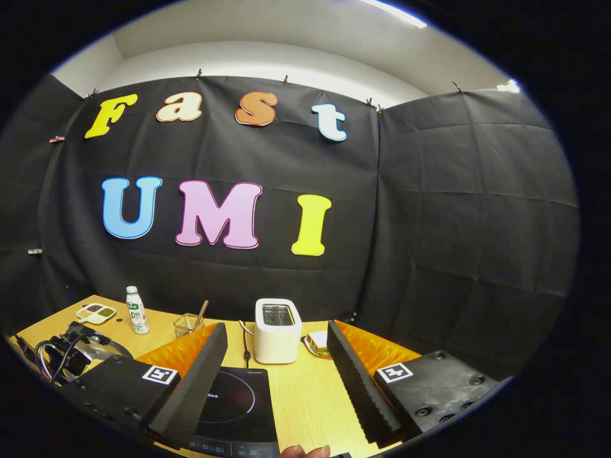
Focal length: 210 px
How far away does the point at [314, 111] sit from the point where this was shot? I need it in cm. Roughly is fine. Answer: 100
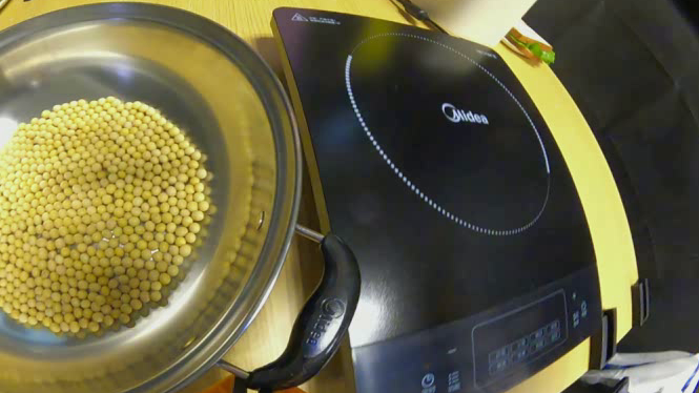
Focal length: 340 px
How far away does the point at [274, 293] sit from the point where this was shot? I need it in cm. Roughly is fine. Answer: 20
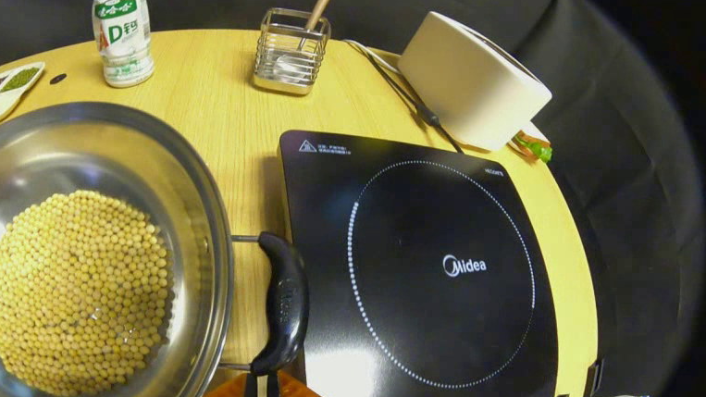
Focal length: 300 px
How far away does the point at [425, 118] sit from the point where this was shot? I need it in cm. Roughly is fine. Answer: 39
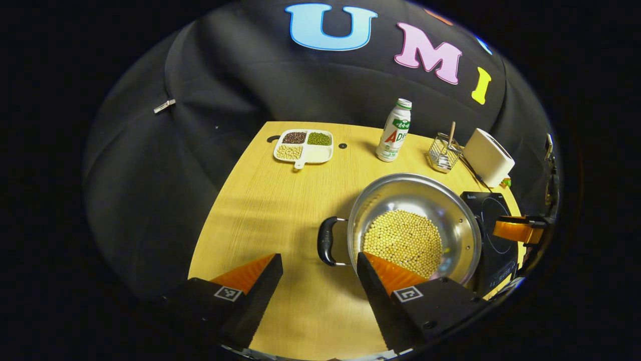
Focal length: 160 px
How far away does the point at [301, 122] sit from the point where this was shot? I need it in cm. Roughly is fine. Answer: 59
